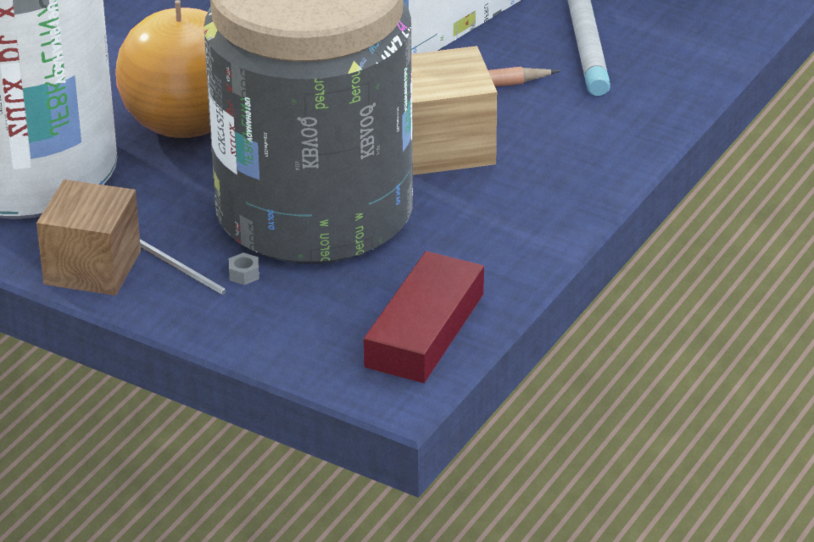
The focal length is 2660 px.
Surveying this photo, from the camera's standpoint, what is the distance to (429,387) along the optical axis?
110.3 cm

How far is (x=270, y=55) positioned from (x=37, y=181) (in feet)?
0.464

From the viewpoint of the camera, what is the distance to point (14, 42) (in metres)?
1.138

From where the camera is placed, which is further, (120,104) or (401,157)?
(120,104)

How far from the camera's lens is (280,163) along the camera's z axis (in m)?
1.133

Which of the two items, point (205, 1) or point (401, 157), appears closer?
point (401, 157)

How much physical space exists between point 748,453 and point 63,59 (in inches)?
45.45

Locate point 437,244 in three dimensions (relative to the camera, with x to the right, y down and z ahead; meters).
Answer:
(0.014, -0.012, 1.182)

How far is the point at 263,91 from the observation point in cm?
111.4

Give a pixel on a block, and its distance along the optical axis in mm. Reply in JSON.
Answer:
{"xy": [89, 237], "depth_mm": 1138}

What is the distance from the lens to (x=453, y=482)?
2172mm

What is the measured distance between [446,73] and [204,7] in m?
0.178

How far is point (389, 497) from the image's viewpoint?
7.081 feet

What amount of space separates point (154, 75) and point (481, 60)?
0.150 metres

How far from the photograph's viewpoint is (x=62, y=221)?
1.142 meters

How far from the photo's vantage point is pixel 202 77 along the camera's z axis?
1.214 metres

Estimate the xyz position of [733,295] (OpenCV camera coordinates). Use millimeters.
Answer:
(290, 22, 2367)

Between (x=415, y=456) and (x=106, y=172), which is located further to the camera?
(x=106, y=172)
